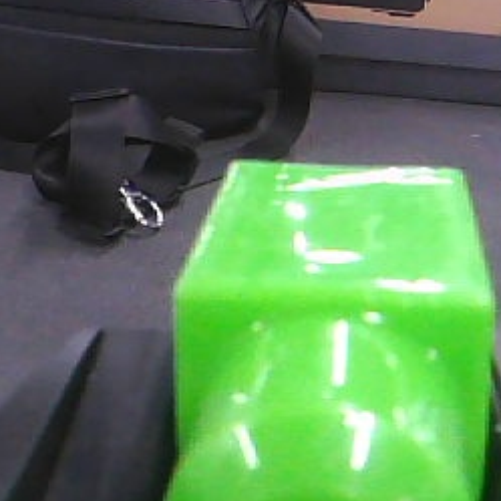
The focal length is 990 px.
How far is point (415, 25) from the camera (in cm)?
96.9
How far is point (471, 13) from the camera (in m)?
0.970
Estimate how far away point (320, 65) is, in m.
0.965
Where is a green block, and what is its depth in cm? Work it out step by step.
Location: (335, 296)
Edge pixels: (178, 392), (487, 409)
Apparent size = √((487 - 178)² + (409 - 392)²) = 309 px
Physical size ≈ 2.8 cm
Distance from the camera = focal length × physical size / apparent size = 990 × 2.8 / 309 = 9.0 cm
